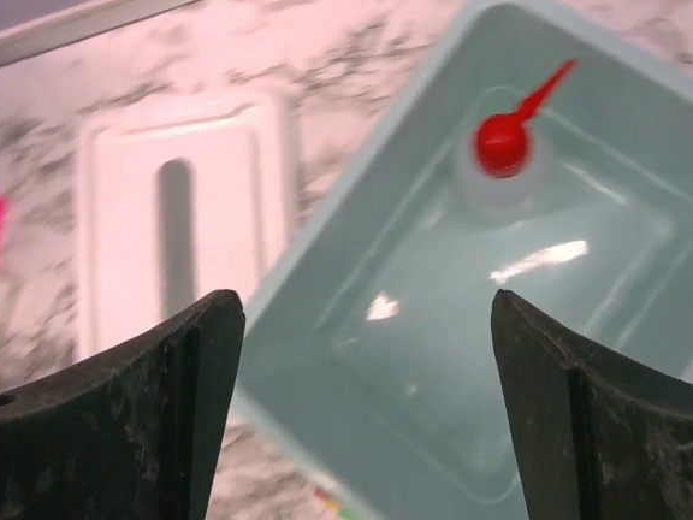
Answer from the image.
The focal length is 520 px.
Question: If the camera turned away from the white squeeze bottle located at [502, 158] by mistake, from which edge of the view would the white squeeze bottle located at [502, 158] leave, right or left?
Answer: Right

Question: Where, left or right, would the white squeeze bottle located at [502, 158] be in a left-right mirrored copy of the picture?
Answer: Left

